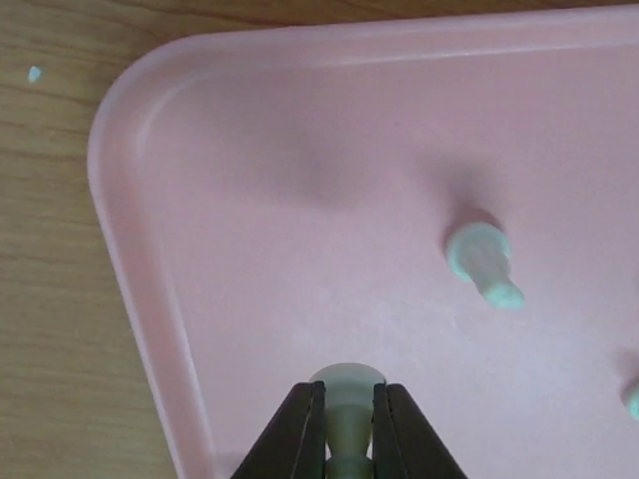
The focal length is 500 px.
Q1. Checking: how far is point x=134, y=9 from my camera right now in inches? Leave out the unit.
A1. 4.7

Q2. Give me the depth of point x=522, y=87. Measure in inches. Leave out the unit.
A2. 4.9

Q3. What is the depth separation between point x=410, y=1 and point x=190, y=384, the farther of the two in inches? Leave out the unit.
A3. 1.8

